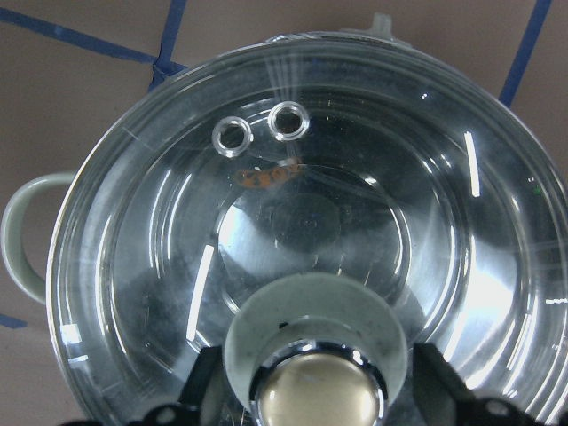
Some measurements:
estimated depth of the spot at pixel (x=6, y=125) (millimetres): 312
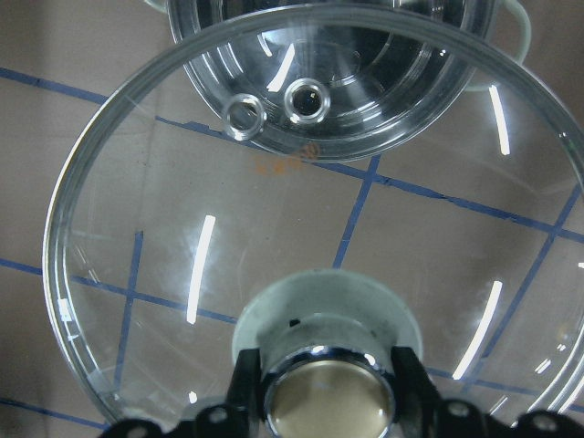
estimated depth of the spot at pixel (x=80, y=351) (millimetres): 199
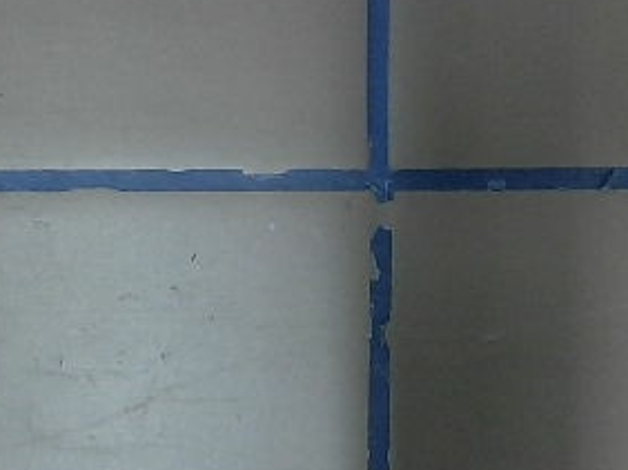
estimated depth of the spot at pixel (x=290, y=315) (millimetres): 481
